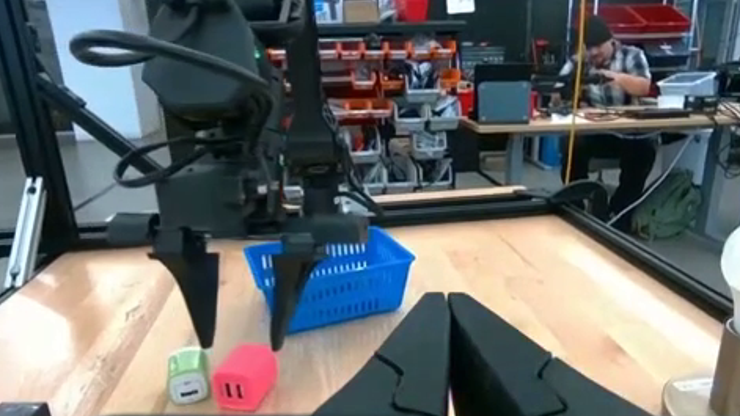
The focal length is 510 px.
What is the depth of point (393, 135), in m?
2.30
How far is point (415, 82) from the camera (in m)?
2.22
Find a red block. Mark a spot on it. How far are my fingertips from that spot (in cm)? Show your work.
Where the fingertips would meet: pixel (445, 312), depth ≈ 10.9 cm
Red block: pixel (244, 377), depth ≈ 36.5 cm
Forward = object depth - fingertip depth = 36.5 - 10.9 = 25.6 cm
Right of the fingertips ≈ -11.9 cm
Down from the fingertips ≈ 9.0 cm
Total distance = sqrt(forward^2 + right^2 + down^2) = sqrt(25.6^2 + (-11.9)^2 + 9.0^2) = 29.6 cm
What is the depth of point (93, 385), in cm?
41.1
